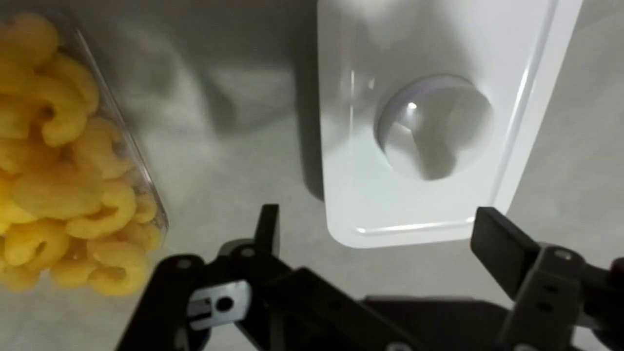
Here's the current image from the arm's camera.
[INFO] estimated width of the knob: 50 mm
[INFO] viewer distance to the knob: 165 mm
